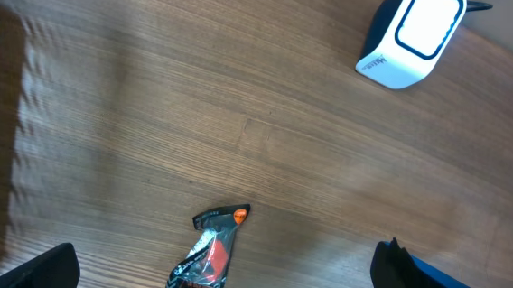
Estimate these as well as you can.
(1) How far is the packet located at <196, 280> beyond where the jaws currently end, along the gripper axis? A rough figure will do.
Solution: The packet located at <196, 280>: 18 centimetres.
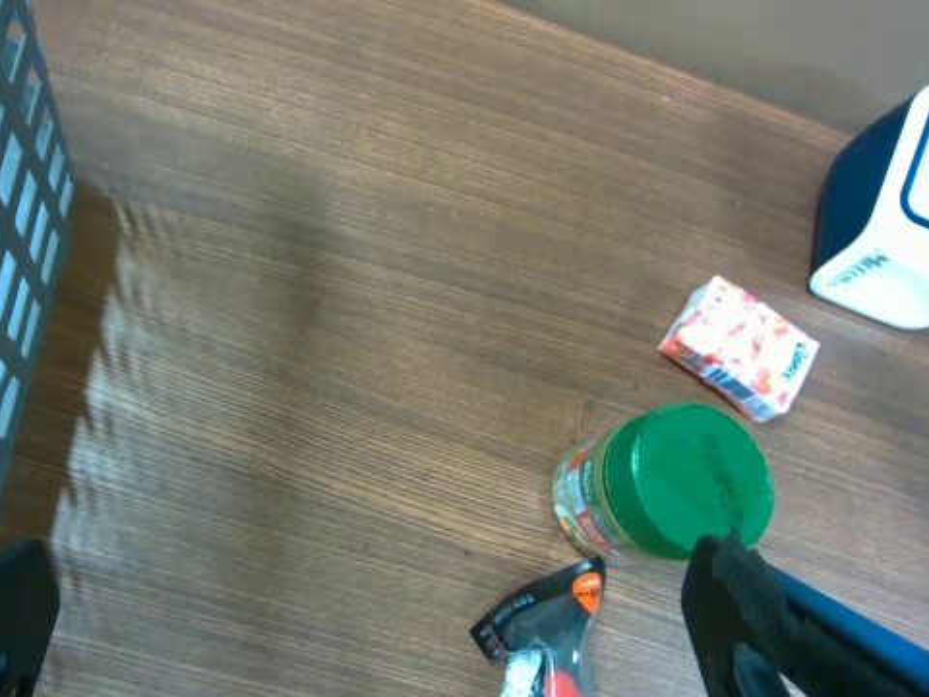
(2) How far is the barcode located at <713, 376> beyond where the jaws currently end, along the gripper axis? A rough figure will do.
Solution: The barcode located at <713, 376>: 25 centimetres.
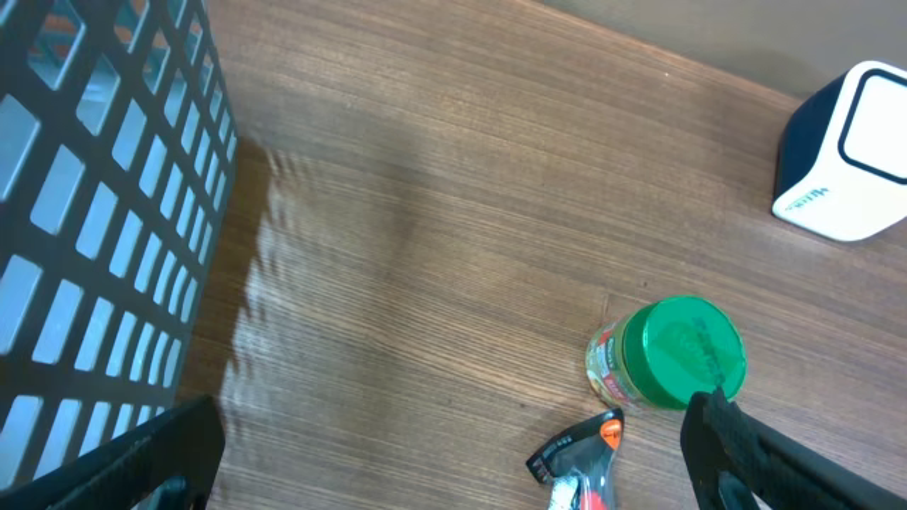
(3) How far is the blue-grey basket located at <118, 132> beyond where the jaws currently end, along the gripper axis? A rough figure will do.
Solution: The blue-grey basket located at <118, 132>: 10 centimetres.
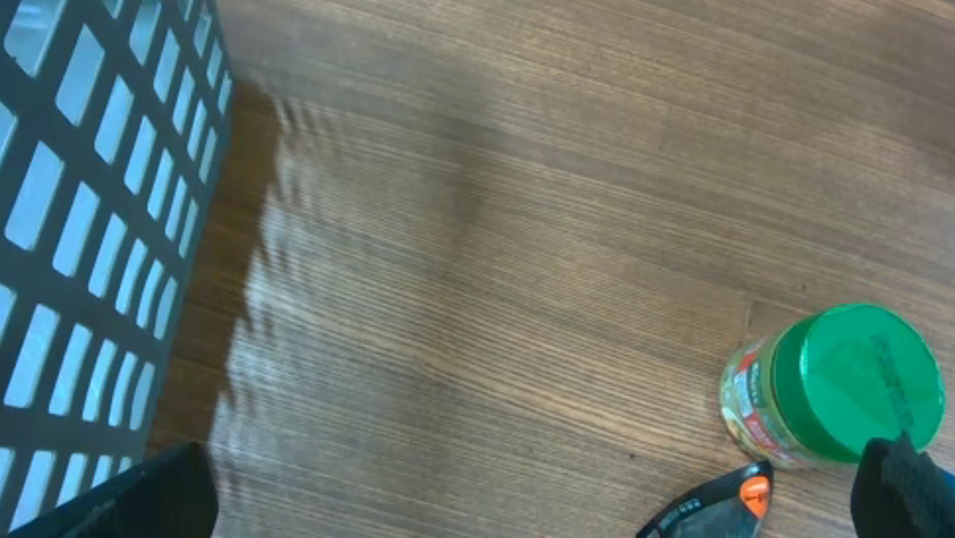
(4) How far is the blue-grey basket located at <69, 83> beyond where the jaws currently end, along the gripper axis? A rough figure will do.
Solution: The blue-grey basket located at <69, 83>: 10 centimetres.
